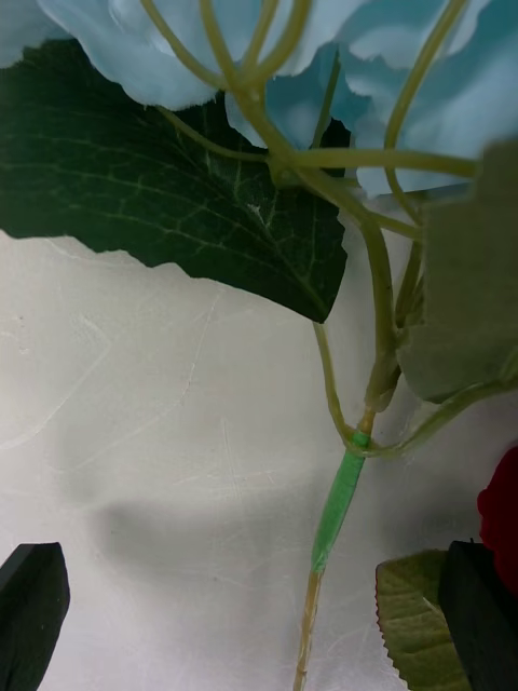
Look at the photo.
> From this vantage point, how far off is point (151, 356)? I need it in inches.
Point (151, 356) sits about 4.2 inches away.
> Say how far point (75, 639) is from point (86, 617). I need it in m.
Straight line: 0.011 meters.
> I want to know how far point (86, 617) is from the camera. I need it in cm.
It's 13.0 centimeters away.
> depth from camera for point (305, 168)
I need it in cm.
Estimated at 7.1 centimeters.
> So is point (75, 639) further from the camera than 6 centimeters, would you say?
Yes.
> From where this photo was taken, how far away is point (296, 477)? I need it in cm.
The camera is 11.3 centimeters from point (296, 477).
